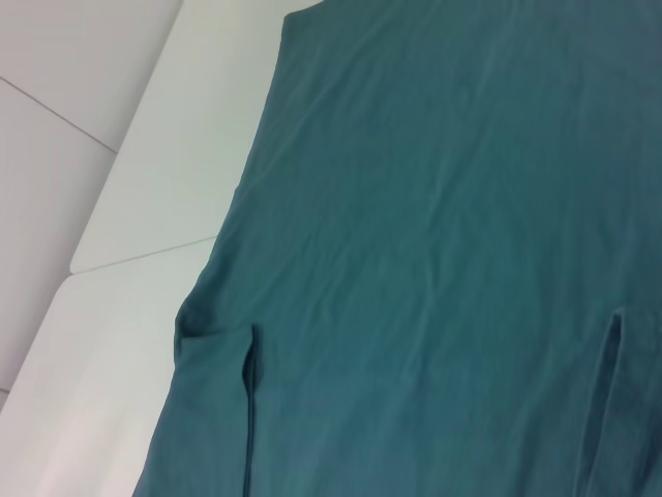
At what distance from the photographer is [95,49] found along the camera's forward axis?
0.996 m

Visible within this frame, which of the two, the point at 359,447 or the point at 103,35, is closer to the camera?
the point at 359,447

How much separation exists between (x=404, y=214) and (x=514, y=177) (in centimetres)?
8.7

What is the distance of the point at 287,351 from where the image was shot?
476 mm

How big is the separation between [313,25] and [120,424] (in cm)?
47.5

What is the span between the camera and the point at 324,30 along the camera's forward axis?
696 mm

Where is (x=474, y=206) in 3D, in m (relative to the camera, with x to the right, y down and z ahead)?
(0.092, -0.030, 0.420)

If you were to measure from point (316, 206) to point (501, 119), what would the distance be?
0.177 meters

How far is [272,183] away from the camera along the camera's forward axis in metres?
0.616

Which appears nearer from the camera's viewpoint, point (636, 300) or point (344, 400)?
point (636, 300)

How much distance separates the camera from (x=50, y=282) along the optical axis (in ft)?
2.969

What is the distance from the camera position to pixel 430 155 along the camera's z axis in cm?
47.5

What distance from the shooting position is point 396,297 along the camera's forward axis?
42.7 cm

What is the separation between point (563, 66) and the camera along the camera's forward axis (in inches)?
16.81

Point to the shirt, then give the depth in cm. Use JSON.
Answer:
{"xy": [445, 207], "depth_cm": 43.8}

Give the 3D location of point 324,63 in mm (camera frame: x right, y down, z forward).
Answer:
(-13, -197, 661)

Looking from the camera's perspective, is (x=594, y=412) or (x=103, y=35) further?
(x=103, y=35)

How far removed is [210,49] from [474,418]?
740mm
